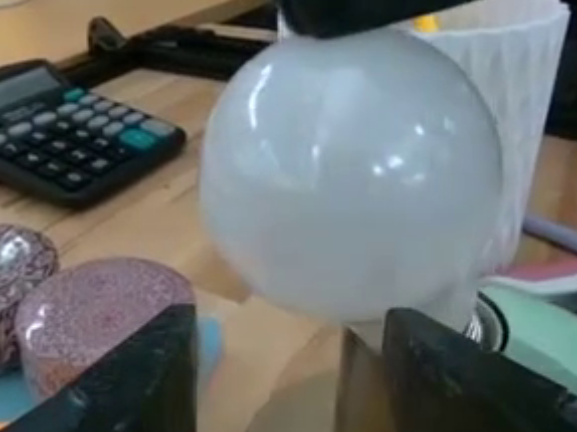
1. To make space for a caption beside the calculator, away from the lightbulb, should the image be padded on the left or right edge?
Left
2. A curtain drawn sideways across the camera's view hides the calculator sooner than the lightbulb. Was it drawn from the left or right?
Left
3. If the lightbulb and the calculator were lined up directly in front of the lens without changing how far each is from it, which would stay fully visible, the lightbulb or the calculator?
The lightbulb
